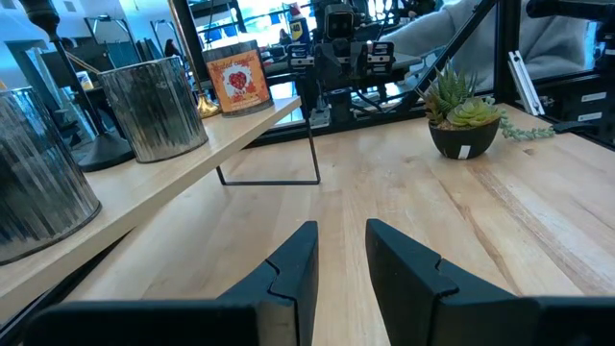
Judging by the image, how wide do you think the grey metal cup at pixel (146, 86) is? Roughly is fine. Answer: That'd be about 7 cm.
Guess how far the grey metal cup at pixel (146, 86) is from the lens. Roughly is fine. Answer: That's 27 cm.
